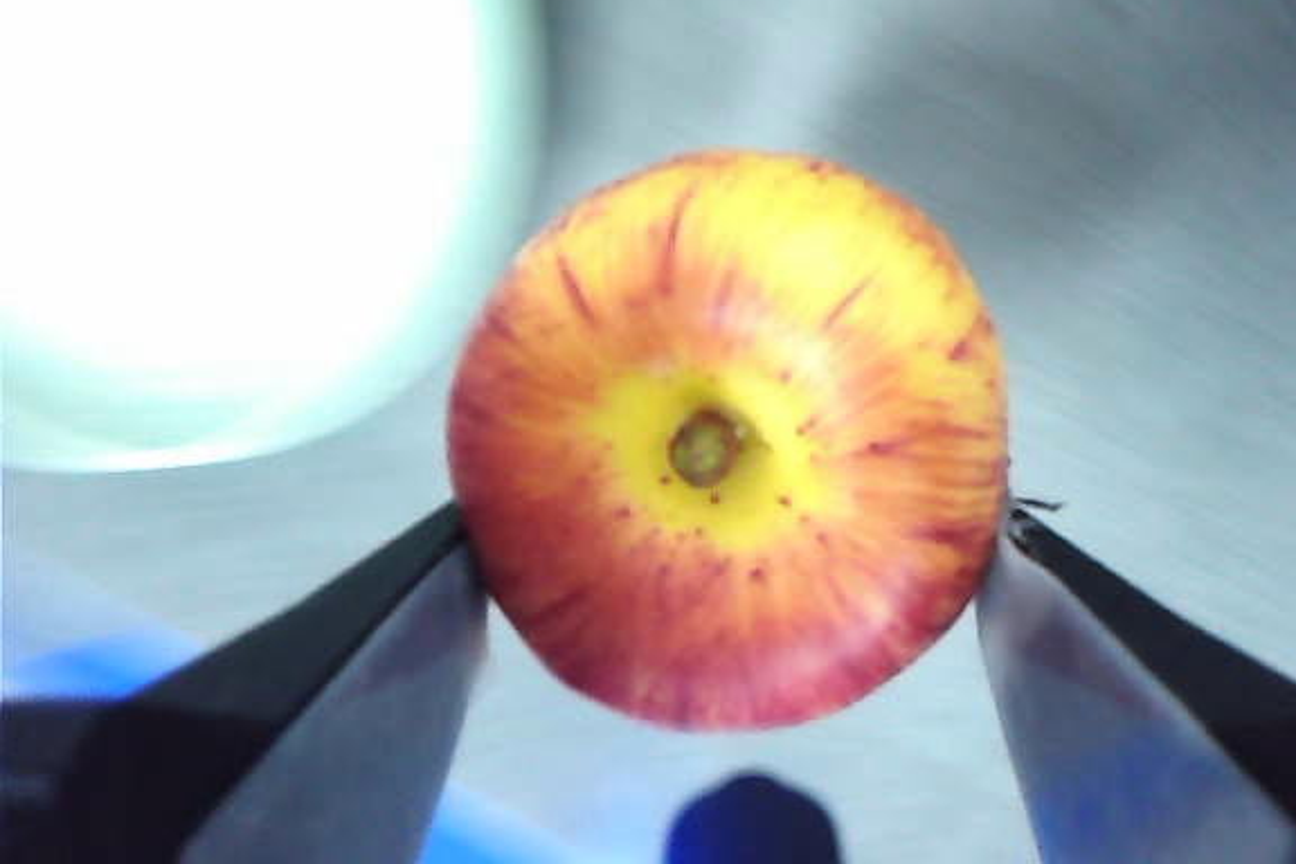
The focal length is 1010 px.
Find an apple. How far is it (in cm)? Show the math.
Location: (732, 457)
Opposite edges: (727, 151), (727, 727)
Size in the image = 727 - 151 = 576 px
True size: about 6.4 cm
Depth = focal length * true size / size in the image = 1010 * 6.4 / 576 = 11.2 cm
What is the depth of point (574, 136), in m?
0.239
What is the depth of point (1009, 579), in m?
0.116
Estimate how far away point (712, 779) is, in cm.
26.2
